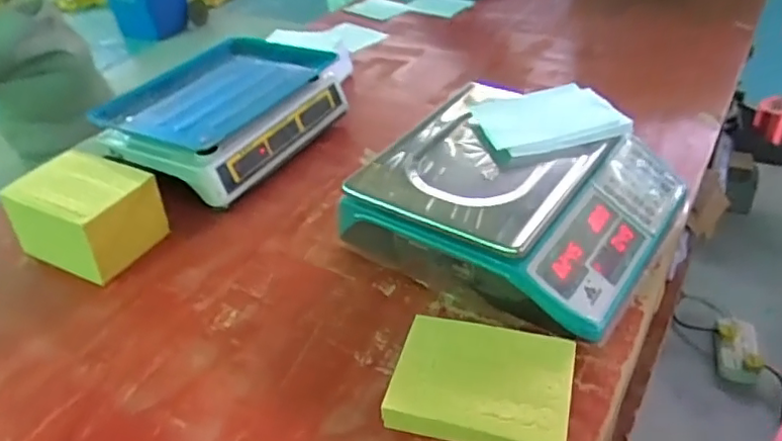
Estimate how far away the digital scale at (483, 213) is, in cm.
72.4
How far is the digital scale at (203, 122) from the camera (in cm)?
95.2
